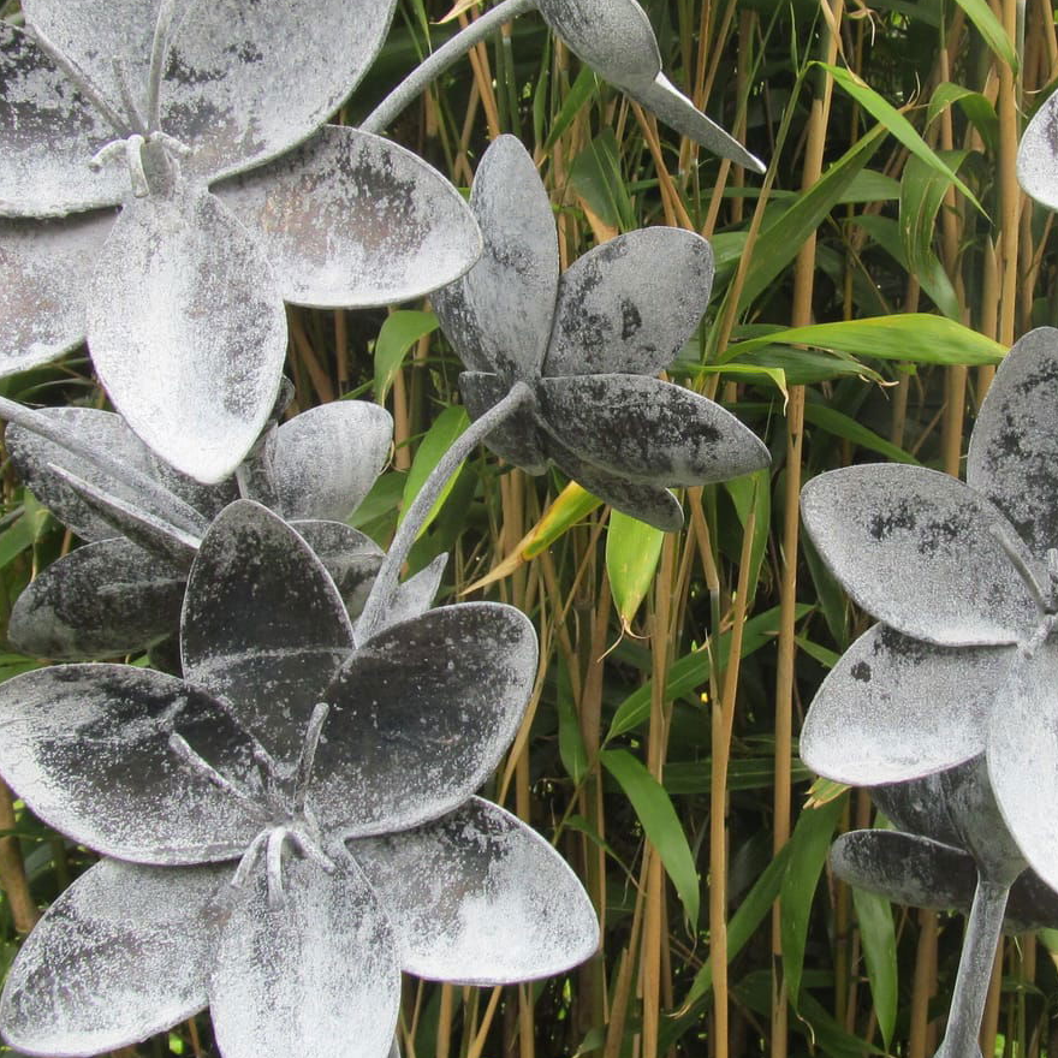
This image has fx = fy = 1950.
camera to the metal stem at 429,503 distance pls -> 586 millimetres
